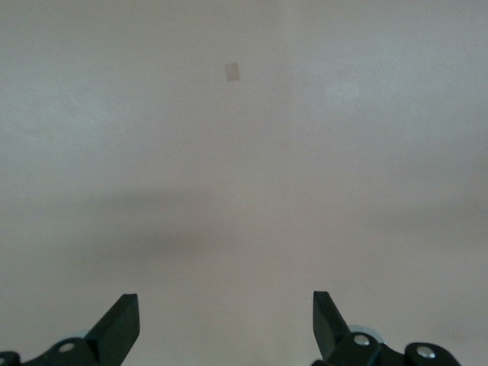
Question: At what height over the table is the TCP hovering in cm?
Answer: 40.0

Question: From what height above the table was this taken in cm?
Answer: 55.0

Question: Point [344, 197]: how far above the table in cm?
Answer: 0.0

